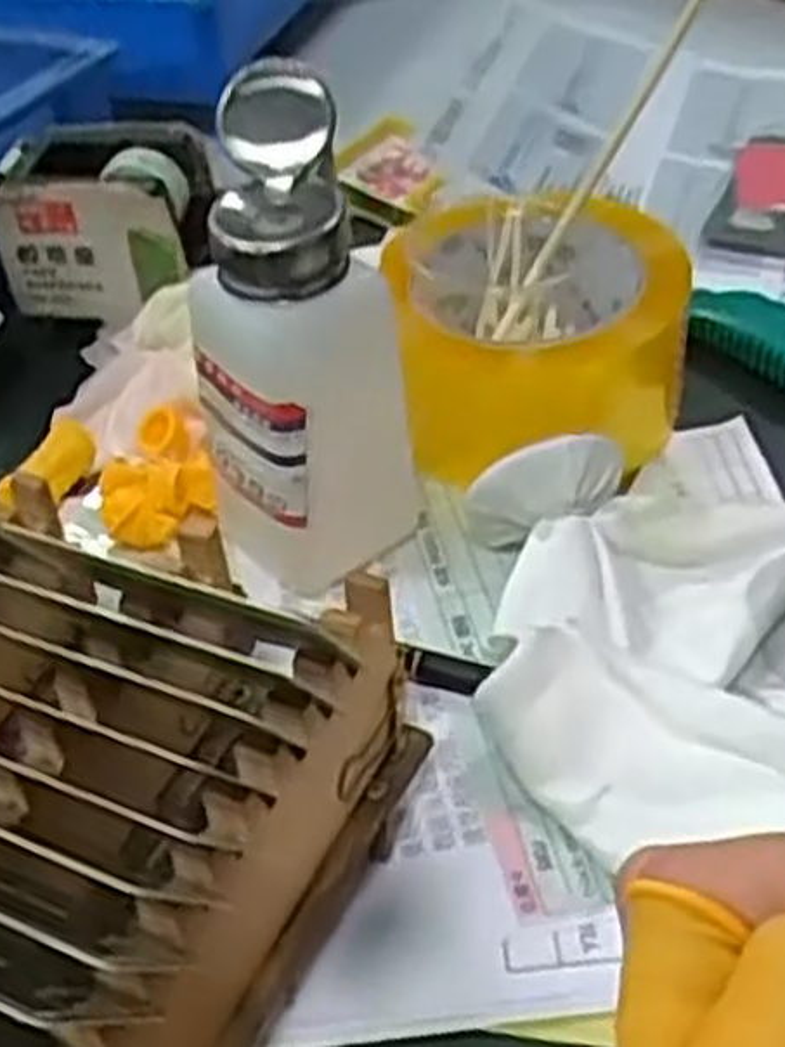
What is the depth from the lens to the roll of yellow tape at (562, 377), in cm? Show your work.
Opposite edges: (379, 267), (693, 267)
True span across the view: about 11.0 cm
Span in the image = 693 - 379 = 314 px
Focal length: about 1370 px
Distance from the camera = focal length * true span / span in the image = 1370 * 11.0 / 314 = 48.0 cm
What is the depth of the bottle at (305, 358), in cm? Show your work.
Opposite edges: (255, 61), (326, 592)
True span across the view: about 16.3 cm
Span in the image = sqrt((326 - 255)^2 + (592 - 61)^2) = 536 px
Distance from the camera = focal length * true span / span in the image = 1370 * 16.3 / 536 = 41.7 cm
